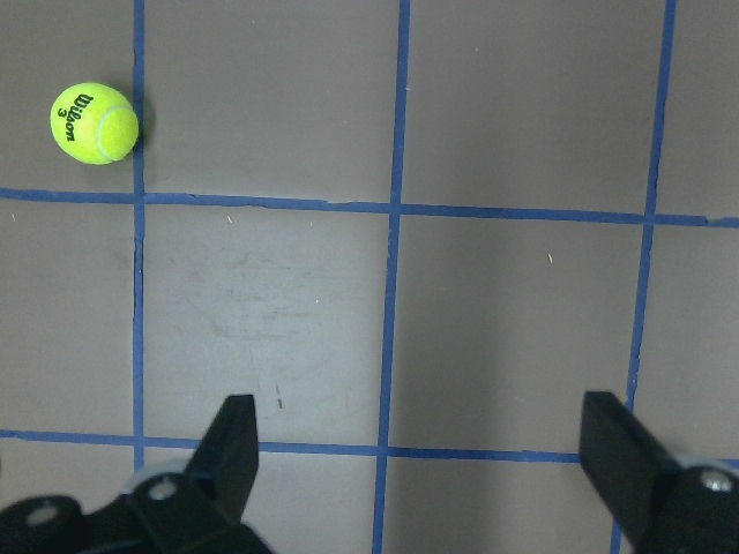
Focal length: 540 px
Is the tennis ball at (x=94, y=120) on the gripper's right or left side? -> Left
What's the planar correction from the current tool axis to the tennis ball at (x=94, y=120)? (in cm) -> 25.1 cm to the left / 10.4 cm up
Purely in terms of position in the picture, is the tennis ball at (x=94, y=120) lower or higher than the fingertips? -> Higher
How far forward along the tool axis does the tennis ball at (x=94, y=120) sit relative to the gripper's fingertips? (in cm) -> 30.2 cm
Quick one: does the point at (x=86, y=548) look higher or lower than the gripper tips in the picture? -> Lower
